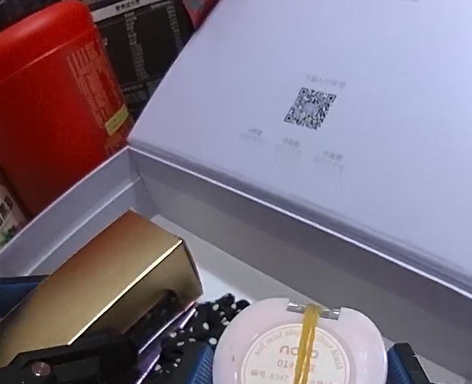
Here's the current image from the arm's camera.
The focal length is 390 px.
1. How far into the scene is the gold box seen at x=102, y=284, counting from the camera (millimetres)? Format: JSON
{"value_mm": 148}
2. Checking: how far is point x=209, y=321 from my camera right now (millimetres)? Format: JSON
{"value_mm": 161}
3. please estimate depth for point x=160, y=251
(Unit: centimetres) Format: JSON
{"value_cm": 15.4}
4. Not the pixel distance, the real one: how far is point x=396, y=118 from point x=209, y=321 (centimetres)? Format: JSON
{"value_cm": 11.6}
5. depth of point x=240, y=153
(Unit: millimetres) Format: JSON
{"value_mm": 176}
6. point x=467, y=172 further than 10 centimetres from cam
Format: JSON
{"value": true}
